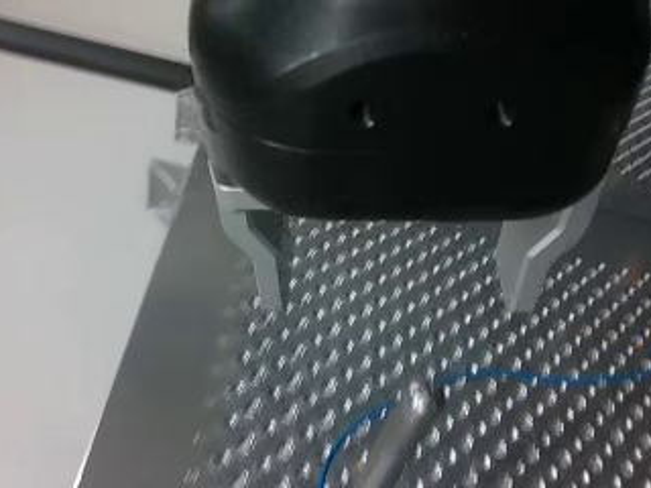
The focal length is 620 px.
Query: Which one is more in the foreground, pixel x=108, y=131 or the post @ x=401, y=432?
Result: post @ x=401, y=432
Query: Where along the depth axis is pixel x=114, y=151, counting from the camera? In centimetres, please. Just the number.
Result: 49.4
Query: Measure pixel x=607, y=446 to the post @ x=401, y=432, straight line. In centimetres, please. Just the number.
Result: 24.7
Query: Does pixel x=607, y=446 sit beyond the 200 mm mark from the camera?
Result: yes
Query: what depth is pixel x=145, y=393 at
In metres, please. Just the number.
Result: 0.322
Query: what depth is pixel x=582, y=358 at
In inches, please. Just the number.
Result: 16.0
